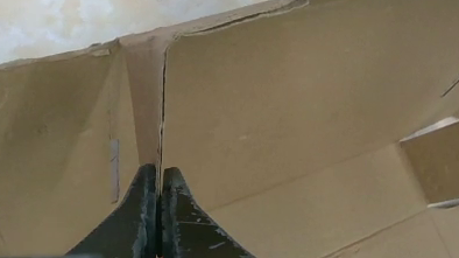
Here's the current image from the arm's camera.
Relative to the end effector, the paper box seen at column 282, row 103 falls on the right.
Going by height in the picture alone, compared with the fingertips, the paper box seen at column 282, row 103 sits higher.
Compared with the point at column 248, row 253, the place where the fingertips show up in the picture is higher.
